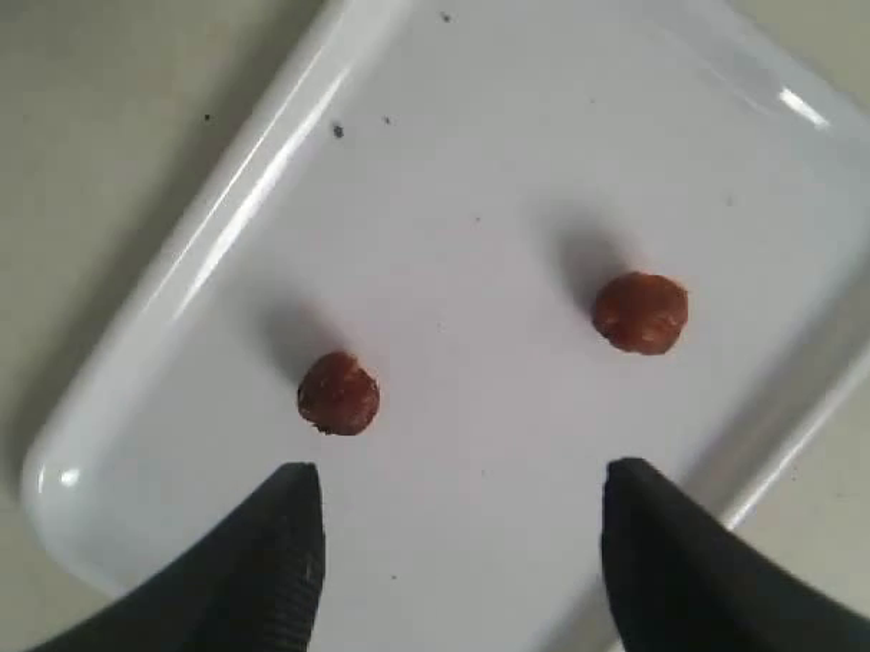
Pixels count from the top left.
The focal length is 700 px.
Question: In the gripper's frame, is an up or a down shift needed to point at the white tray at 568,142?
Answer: up

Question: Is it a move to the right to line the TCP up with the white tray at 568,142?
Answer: yes

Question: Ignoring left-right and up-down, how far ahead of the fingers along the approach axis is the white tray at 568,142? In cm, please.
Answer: 12.2 cm

